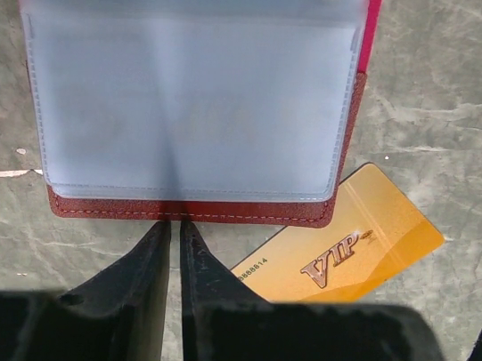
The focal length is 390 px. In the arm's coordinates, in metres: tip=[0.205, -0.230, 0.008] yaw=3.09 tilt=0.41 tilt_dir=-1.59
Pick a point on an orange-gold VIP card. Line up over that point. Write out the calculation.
Orange-gold VIP card: at (315, 265)
Going straight down, the gripper lands at: (175, 225)
Error right in the image ≈ 0.059 m
Error up in the image ≈ -0.020 m
Image right, in the arm's axes = (cos(yaw), sin(yaw)) = (cos(3.09), sin(3.09)) = (-0.999, 0.052)
Image up, in the arm's axes = (-sin(yaw), cos(yaw)) = (-0.052, -0.999)
Move = error right × image right + error up × image up = 0.059 × (-0.999, 0.052) + (-0.020) × (-0.052, -0.999) = (-0.058, 0.023) m
Goal = tip + move = (0.205, -0.230) + (-0.058, 0.023) = (0.147, -0.207) m
Length of the move = √((-0.058)² + 0.023²) = 0.062 m
Lined up before moving (within 0.02 m)? 0.062 ≥ 0.02, so no
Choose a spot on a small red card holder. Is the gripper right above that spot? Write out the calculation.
Small red card holder: at (308, 214)
Going straight down, the gripper lands at: (175, 225)
Error right in the image ≈ 0.050 m
Error up in the image ≈ 0.010 m
Image right, in the arm's axes = (cos(yaw), sin(yaw)) = (cos(3.09), sin(3.09)) = (-0.999, 0.052)
Image up, in the arm's axes = (-sin(yaw), cos(yaw)) = (-0.052, -0.999)
Move = error right × image right + error up × image up = 0.050 × (-0.999, 0.052) + 0.010 × (-0.052, -0.999) = (-0.050, -0.007) m
Goal = tip + move = (0.205, -0.230) + (-0.050, -0.007) = (0.155, -0.237) m
Length of the move = √((-0.050)² + (-0.007)²) = 0.050 m
Lined up (within 0.02 m)? 0.050 ≥ 0.02, so no
